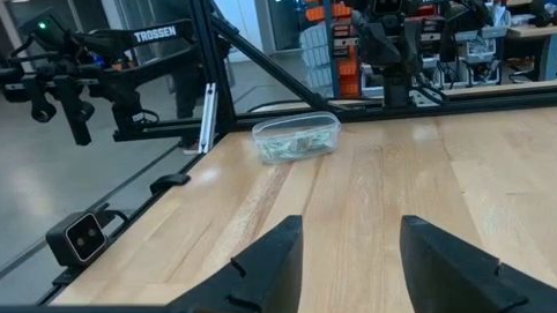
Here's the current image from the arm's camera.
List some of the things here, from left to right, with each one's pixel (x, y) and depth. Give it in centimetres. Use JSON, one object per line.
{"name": "black camera", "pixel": [79, 239], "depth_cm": 40.4}
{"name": "clear plastic container", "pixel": [303, 136], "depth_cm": 60.9}

